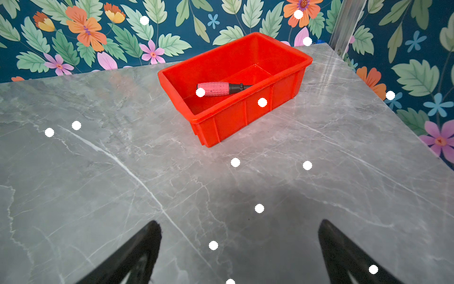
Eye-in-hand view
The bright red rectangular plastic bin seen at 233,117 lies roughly fourteen centimetres from the fingertips.
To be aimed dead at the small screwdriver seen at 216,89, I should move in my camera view up.
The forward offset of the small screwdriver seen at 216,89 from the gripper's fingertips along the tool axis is twenty-one centimetres.
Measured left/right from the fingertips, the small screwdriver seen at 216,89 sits three centimetres to the left.
